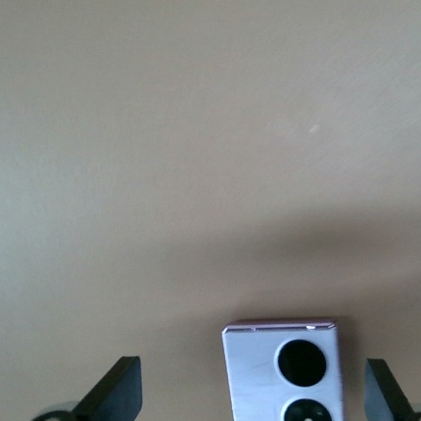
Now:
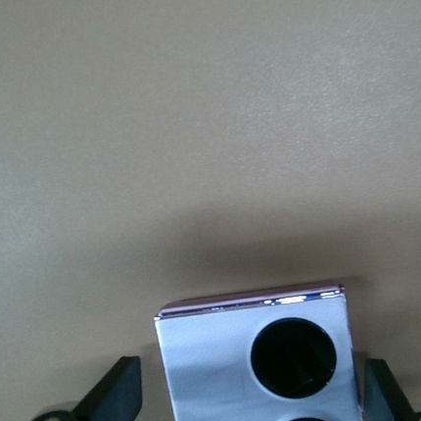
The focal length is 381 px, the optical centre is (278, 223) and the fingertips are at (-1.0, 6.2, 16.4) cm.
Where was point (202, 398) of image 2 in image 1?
[246, 381]
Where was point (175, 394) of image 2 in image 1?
[231, 376]
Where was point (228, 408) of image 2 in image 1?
[262, 389]
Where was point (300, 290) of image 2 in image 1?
[308, 322]
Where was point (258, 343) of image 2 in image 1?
[282, 352]
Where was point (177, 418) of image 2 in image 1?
[231, 390]
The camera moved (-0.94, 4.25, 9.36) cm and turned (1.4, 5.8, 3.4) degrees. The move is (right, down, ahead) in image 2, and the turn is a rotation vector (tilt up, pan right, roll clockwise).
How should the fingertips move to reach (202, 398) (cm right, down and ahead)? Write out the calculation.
Same point in image 1: (246, 381)
Lens distortion: small, but the shift is too small to rely on once the turn is undone
Depth ≈ 14.5 cm
Right of the camera = (x - centre x) · depth / focal length = (202 - 278) · 14.5 / 381 = -2.9 cm
Down from the camera = (y - centre y) · depth / focal length = (398 - 223) · 14.5 / 381 = 6.7 cm
Offset = (right, down, depth) - fingertips = (-2.9, 6.7, 14.5) - (-1.0, 6.2, 16.4) = (-1.9, 0.5, -1.9) cm
If I closed now, would that point be between the fingertips? yes
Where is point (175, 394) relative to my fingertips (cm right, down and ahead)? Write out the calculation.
Same point in image 1: (231, 376)
Lens distortion: small
Without the rotation = (231, 376) rotated by (-1.4, -5.8, -3.4) degrees = (200, 393)
Parallax in x = 200 - 175 = 25 px
Pixels from centre = 200 - 278 = -78 px
Depth = (focal length · move right - pixels from centre · move ahead) / parallax = (381 · (-0.94) - (-78) · 9.36) / 25 = (-358.14 - (-730.08)) / 25 = 371.94 / 25 = 14.9 cm
Right of the camera = (x - centre x) · depth / focal length = (175 - 278) · 14.9 / 381 = -4.0 cm
Down from the camera = (y - centre y) · depth / focal length = (394 - 223) · 14.9 / 381 = 6.7 cm
Offset = (right, down, depth) - fingertips = (-4.0, 6.7, 14.9) - (-1.0, 6.2, 16.4) = (-3.0, 0.5, -1.5) cm
If I closed now, would that point be between the fingertips? maybe
